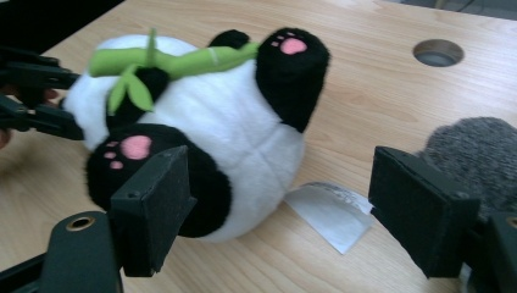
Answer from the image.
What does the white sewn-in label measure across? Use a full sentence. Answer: A gripper closing on the white sewn-in label needs an opening of about 2.2 inches.
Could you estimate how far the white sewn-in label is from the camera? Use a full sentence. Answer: As far as I can tell, the white sewn-in label is 8.4 inches from the camera.
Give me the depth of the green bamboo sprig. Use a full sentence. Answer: In this image, the depth of the green bamboo sprig is roughly 6.8 inches.
